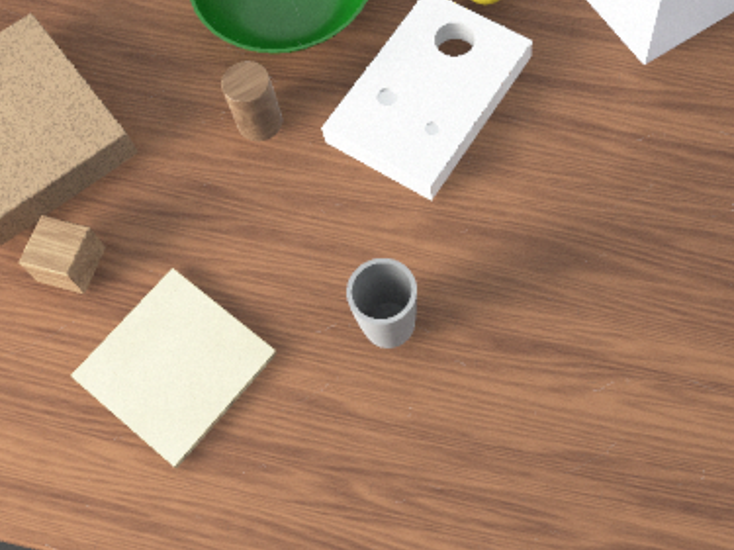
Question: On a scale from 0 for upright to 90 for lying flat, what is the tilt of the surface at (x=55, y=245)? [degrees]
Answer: 90 deg.

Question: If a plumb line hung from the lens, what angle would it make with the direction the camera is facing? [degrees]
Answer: 22 deg.

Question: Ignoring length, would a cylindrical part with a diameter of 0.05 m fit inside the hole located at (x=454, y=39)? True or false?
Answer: False.

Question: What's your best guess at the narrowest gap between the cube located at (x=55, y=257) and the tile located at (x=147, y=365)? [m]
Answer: 0.04 m.

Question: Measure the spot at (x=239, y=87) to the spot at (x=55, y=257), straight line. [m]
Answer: 0.18 m.

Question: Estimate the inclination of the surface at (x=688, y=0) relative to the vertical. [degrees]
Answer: 0 deg.

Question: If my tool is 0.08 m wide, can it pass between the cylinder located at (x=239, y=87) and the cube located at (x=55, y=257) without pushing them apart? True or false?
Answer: True.

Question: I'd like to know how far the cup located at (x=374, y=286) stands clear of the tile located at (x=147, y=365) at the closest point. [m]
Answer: 0.06 m.

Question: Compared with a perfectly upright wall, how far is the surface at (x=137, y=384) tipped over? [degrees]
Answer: 90 deg.

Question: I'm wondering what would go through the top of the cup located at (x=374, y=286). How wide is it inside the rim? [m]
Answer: 0.04 m.

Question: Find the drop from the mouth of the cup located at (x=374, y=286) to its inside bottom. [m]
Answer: 0.06 m.

